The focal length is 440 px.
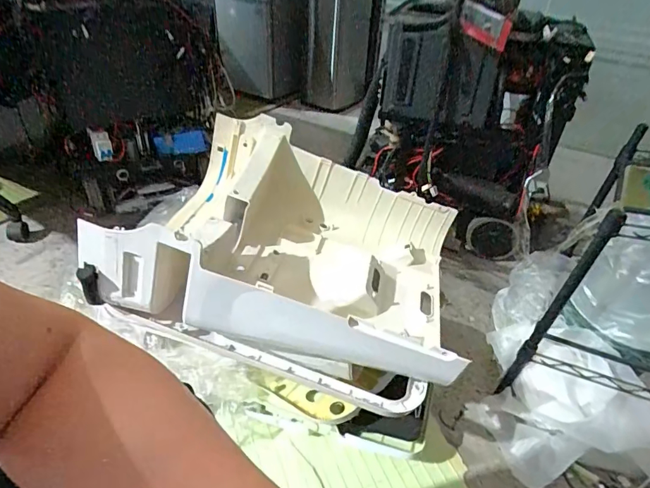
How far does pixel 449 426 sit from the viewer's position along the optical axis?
897 mm

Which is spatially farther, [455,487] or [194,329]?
[455,487]

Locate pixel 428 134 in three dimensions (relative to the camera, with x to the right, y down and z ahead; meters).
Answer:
(0.267, -0.284, 1.143)

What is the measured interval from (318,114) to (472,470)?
1377mm

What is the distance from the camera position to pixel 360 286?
0.84 meters

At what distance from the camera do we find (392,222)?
3.191 feet

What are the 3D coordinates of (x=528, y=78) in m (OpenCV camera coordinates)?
(0.455, -0.371, 0.990)

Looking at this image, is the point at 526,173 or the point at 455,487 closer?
the point at 455,487

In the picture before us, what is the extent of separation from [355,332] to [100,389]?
1.298ft

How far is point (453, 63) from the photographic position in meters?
1.02

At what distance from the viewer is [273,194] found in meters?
0.93

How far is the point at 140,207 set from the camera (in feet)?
4.27

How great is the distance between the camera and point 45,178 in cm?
138.1

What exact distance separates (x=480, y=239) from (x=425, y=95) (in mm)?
427

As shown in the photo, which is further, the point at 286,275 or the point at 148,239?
the point at 286,275

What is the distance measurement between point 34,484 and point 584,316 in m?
0.87

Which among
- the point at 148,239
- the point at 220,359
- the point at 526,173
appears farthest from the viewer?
the point at 526,173

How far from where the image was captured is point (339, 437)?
80.1 centimetres

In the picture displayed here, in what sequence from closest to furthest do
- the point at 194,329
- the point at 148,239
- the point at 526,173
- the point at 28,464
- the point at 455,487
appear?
the point at 28,464 < the point at 148,239 < the point at 194,329 < the point at 455,487 < the point at 526,173

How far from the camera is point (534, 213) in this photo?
121.3 centimetres

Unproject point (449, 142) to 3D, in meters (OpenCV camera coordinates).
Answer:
(0.322, -0.262, 1.142)

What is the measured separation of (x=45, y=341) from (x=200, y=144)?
1.13 metres

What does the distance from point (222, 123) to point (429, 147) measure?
0.54 metres
